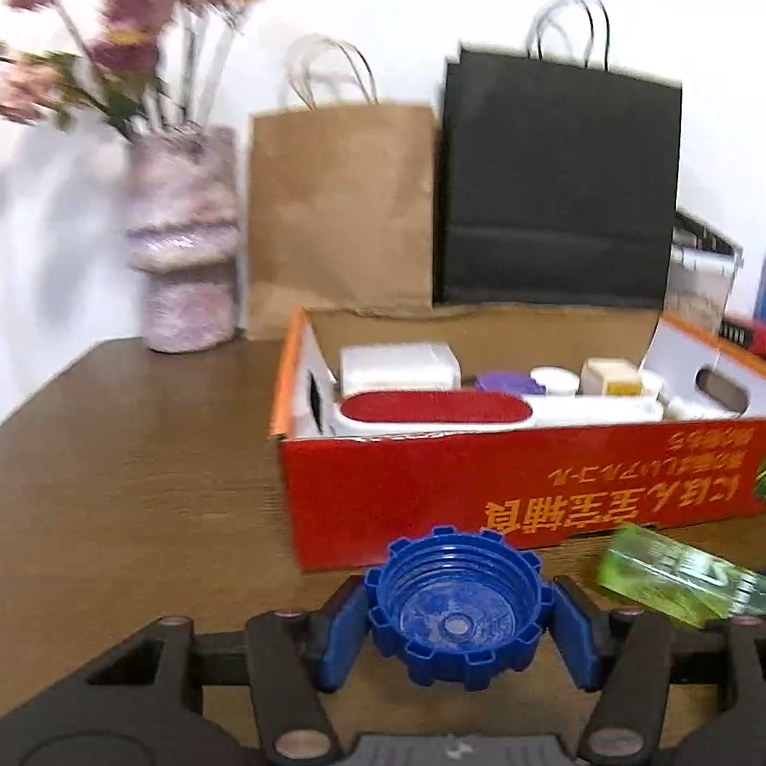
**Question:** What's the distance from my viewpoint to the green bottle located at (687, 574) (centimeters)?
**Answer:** 21

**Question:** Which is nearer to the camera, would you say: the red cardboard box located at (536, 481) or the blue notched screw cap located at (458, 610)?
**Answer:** blue notched screw cap

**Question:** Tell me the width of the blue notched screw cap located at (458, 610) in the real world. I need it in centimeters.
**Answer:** 5

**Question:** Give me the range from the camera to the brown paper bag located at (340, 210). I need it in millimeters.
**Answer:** 518

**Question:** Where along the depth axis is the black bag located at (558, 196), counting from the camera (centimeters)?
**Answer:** 50

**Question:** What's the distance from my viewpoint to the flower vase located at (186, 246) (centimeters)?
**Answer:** 46

